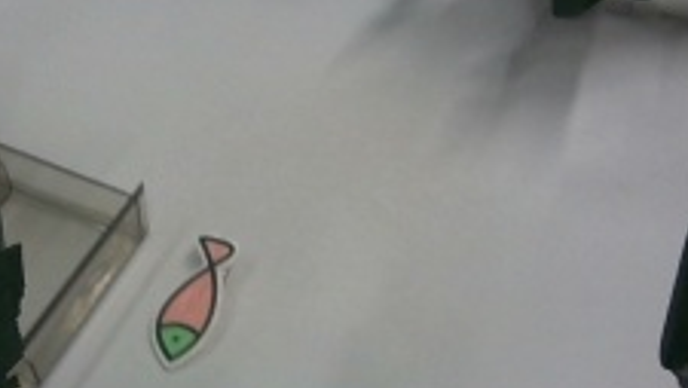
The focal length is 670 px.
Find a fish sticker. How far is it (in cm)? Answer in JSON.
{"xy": [188, 313], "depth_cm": 25.5}
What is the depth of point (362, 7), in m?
0.408
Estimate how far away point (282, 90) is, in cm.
35.3
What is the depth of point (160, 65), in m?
0.361
